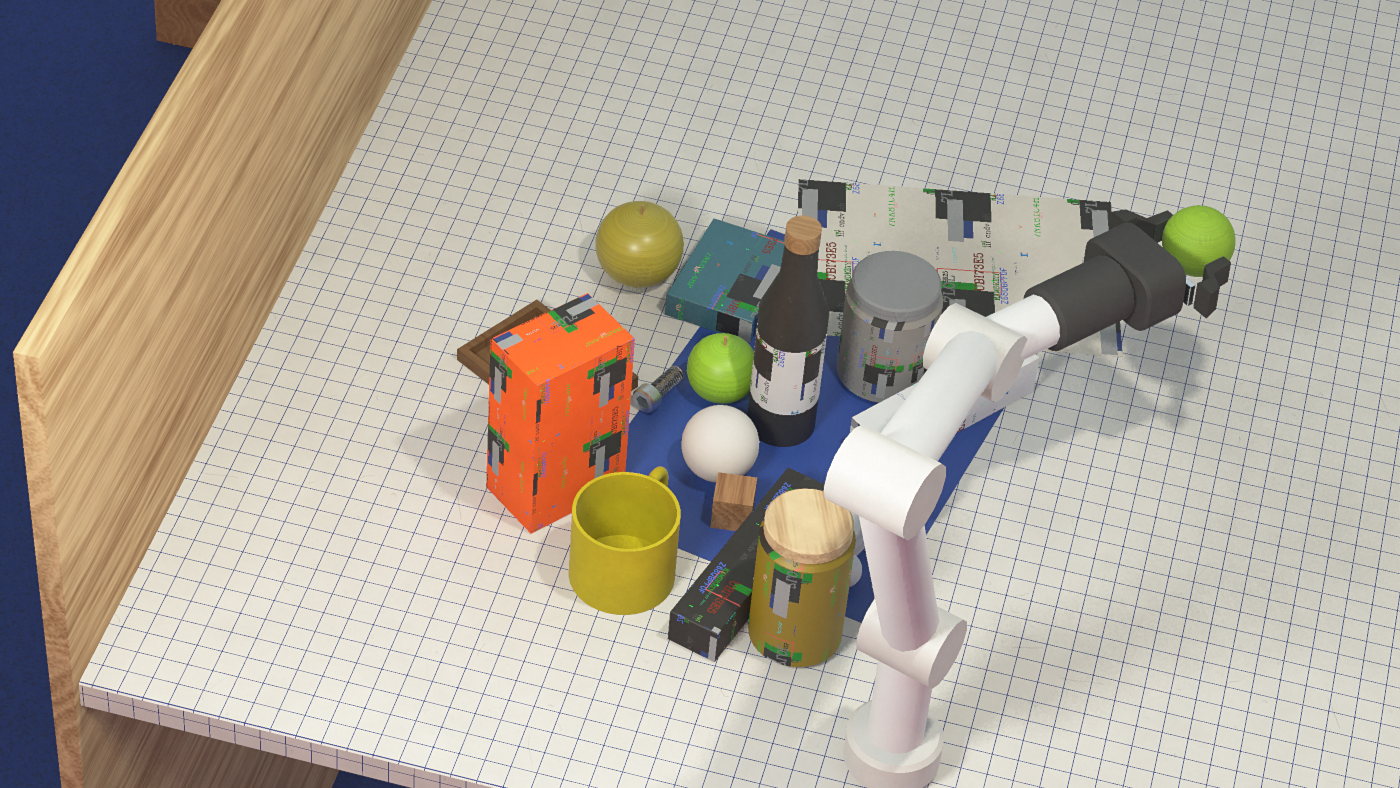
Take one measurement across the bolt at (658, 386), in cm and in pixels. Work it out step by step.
Actual span ~ 5.1 cm
Edges: (638, 407), (678, 367)
Apparent span = sqrt((678 - 638)**2 + (407 - 367)**2) = 57 px
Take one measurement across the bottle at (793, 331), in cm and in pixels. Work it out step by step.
Actual span ~ 5.8 cm
Edges: (757, 327), (826, 335)
Apparent span = sqrt((826 - 757)**2 + (335 - 327)**2) = 69 px
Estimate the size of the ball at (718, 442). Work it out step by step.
Actual span ~ 6.5 cm
Edges: (682, 452), (756, 433)
Apparent span = sqrt((756 - 682)**2 + (452 - 433)**2) = 76 px
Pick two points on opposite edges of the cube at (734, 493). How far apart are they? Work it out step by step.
Actual span ~ 4.6 cm
Edges: (729, 529), (737, 475)
Apparent span = sqrt((737 - 729)**2 + (529 - 475)**2) = 55 px
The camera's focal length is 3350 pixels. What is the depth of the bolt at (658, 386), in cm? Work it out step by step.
Depth = focal length * actual span / apparent span = 3350 * 5.1 / 57 = 299.7 cm
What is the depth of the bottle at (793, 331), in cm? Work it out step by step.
Depth = focal length * actual span / apparent span = 3350 * 5.8 / 69 = 281.6 cm
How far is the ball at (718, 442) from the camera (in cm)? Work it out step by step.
Depth = focal length * actual span / apparent span = 3350 * 6.5 / 76 = 286.5 cm
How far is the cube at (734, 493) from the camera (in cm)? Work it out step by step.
Depth = focal length * actual span / apparent span = 3350 * 4.6 / 55 = 280.2 cm
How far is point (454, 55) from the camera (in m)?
3.266
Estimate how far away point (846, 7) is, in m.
3.359
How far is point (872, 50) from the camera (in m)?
3.314
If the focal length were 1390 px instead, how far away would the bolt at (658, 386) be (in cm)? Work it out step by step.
Depth = focal length * actual span / apparent span = 1390 * 5.1 / 57 = 124.4 cm
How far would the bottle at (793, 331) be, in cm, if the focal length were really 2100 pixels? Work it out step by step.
Depth = focal length * actual span / apparent span = 2100 * 5.8 / 69 = 176.5 cm
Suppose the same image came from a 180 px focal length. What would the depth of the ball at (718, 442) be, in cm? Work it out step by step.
Depth = focal length * actual span / apparent span = 180 * 6.5 / 76 = 15.4 cm
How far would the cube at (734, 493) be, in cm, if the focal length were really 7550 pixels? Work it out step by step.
Depth = focal length * actual span / apparent span = 7550 * 4.6 / 55 = 631.5 cm
